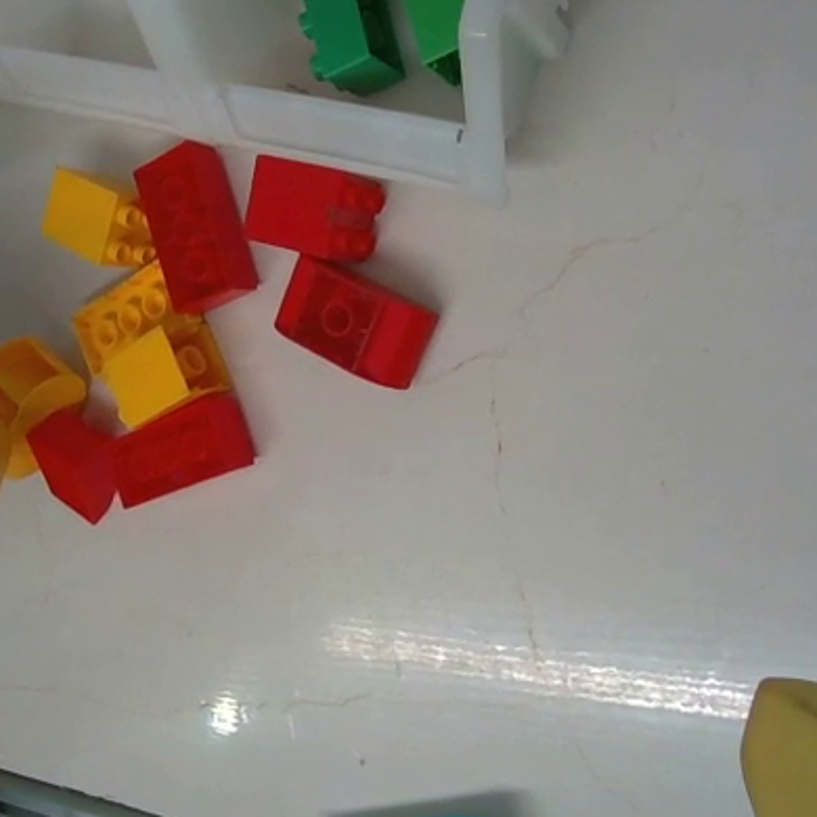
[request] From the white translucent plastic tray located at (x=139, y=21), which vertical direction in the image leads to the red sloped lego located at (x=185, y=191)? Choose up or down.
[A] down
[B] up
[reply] A
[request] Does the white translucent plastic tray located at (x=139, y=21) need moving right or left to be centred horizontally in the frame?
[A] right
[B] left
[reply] A
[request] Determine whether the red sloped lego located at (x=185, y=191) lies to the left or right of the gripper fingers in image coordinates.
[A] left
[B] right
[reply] A
